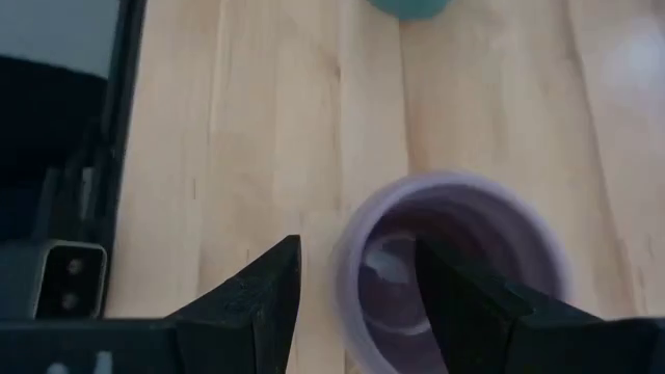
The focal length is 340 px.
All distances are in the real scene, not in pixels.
Let me check the distance from the point at x=150, y=99 to the point at x=271, y=277.
Answer: about 21.9 cm
Can you tell how far the point at x=635, y=182 is from the camera?
Answer: about 23.4 cm
From the camera, how far is the point at x=150, y=99?
Answer: about 24.0 cm
Can you tell me which is farther away, the point at x=274, y=218 or the point at x=271, y=277?
Answer: the point at x=274, y=218
The point at x=127, y=196 is how far from the camera?
Answer: about 22.2 cm
I'm wondering how far the point at x=274, y=218 is from the point at x=635, y=182.
Answer: about 25.2 cm
What distance is the point at x=85, y=193 from the camera at?
Answer: about 21.7 cm
